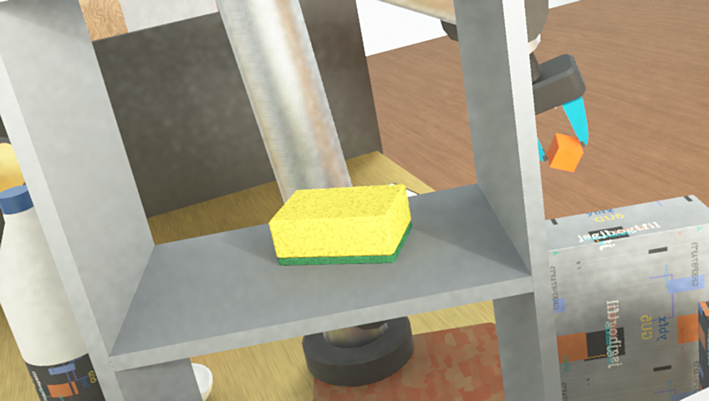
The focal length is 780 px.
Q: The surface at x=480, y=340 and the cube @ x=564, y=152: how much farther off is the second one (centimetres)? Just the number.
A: 23.1
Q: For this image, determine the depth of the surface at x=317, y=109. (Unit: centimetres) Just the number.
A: 76.0
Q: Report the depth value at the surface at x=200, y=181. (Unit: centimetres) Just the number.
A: 147.6
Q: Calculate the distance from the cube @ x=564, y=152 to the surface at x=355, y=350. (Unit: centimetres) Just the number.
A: 46.6
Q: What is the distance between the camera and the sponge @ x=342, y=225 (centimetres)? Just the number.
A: 55.9
